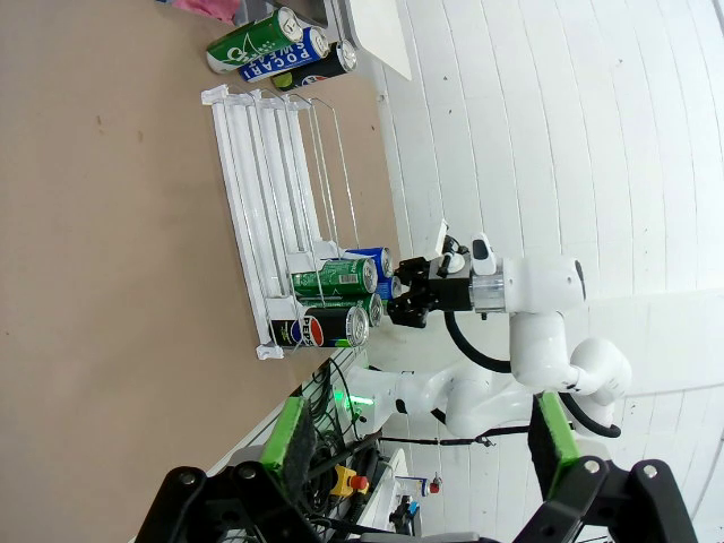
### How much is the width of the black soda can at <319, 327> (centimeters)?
5.2 centimetres

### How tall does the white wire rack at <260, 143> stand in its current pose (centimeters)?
4.9 centimetres

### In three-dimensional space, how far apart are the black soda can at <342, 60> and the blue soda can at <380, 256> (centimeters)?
31.6 centimetres

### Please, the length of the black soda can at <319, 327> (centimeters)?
13.8 centimetres

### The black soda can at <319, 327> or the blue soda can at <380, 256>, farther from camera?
The blue soda can

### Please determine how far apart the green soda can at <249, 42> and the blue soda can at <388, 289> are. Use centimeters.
43.1 centimetres

